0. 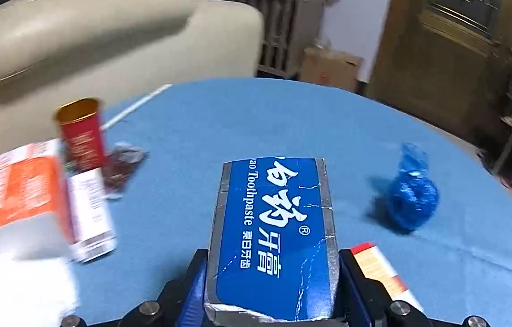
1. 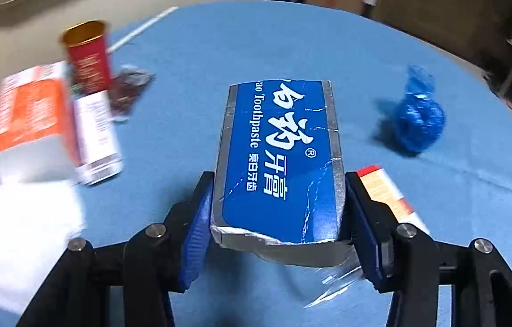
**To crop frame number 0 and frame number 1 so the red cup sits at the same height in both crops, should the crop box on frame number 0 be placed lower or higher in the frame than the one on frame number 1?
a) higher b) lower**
b

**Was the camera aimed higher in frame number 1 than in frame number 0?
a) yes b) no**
b

